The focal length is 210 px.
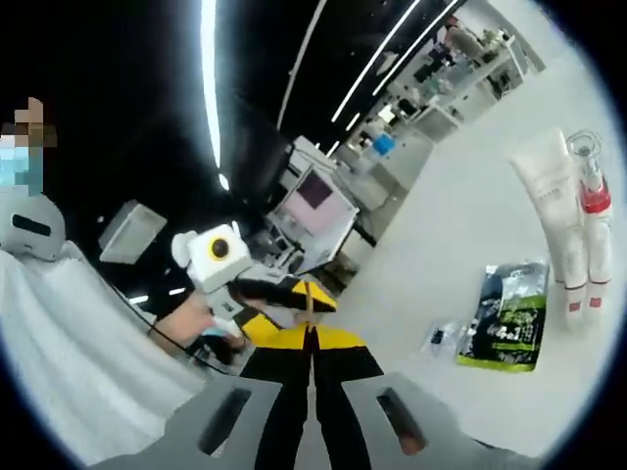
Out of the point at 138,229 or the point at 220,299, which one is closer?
the point at 220,299

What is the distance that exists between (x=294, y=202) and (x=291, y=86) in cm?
296.1

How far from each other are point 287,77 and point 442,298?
355.3cm

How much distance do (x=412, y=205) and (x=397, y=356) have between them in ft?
1.955

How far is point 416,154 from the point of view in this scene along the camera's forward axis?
2.274 meters

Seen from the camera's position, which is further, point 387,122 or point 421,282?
point 387,122

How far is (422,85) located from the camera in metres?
3.100

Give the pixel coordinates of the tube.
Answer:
[551,191]

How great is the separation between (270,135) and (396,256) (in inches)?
20.64

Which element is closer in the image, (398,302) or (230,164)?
(398,302)

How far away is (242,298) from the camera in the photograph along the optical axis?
0.242m

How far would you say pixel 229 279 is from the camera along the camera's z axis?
0.231 m

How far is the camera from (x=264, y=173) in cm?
76.9

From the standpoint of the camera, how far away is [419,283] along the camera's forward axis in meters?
0.381

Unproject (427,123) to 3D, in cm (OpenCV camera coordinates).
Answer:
(117.9, -112.6, 162.4)

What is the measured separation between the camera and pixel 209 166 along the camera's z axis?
9.525ft

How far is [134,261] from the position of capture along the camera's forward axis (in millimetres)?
2321

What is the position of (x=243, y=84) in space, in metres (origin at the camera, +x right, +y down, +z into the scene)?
(-0.935, -2.113, 2.229)
